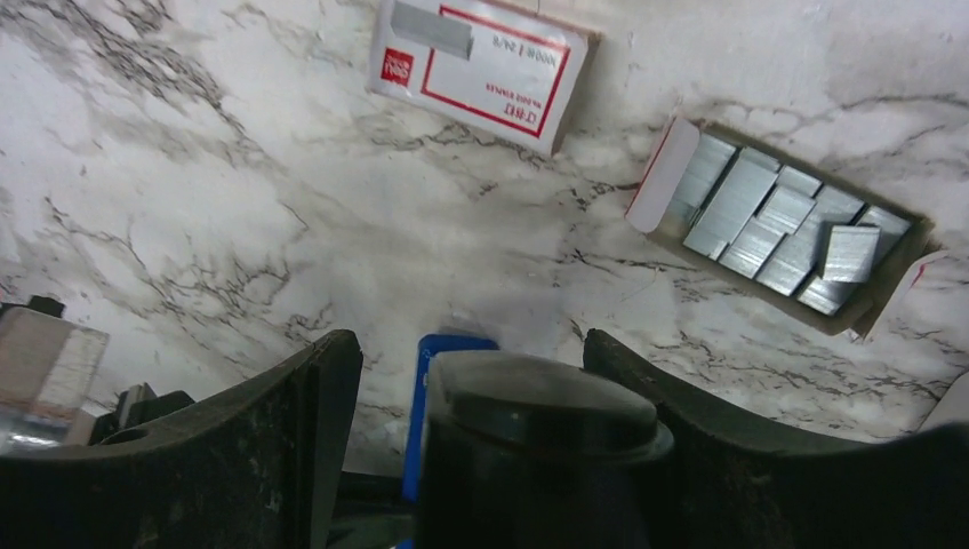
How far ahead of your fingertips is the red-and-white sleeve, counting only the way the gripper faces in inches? 2.5
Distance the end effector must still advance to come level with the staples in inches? 1.0
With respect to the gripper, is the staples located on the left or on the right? right
